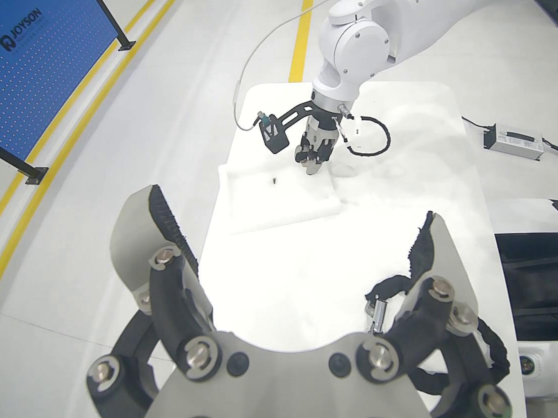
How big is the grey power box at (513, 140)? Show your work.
True span: about 29.2 cm
Edges: (484, 134), (543, 148)
Span in the image = sqrt((543 - 484)^2 + (148 - 134)^2) = 61 px
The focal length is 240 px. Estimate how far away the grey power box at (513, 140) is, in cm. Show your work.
Depth = focal length * true span / span in the image = 240 * 29.2 / 61 = 114.9 cm
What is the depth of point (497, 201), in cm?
77.9
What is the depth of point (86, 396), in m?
0.881
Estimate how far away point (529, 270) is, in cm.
70.6
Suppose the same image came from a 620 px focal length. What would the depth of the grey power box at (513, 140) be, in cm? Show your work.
Depth = focal length * true span / span in the image = 620 * 29.2 / 61 = 296.8 cm
